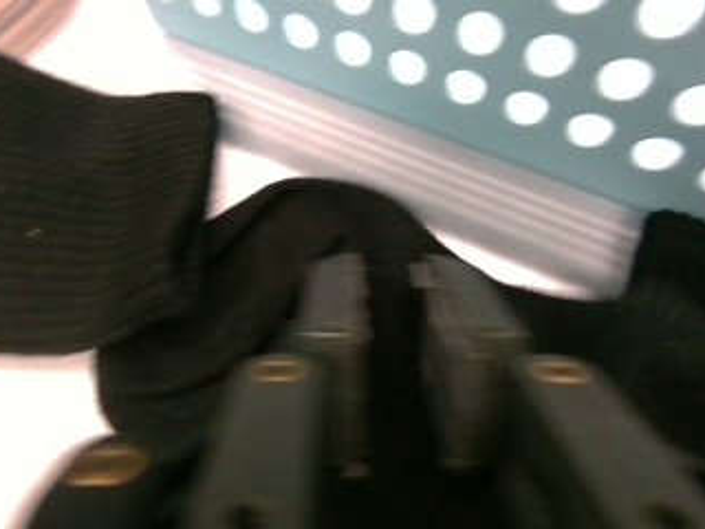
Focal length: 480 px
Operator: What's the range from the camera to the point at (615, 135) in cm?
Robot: about 10.7 centimetres
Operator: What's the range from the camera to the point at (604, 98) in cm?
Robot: about 10.0 centimetres
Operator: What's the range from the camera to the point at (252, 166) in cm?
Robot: about 12.8 centimetres
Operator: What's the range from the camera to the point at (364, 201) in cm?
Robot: about 11.0 centimetres
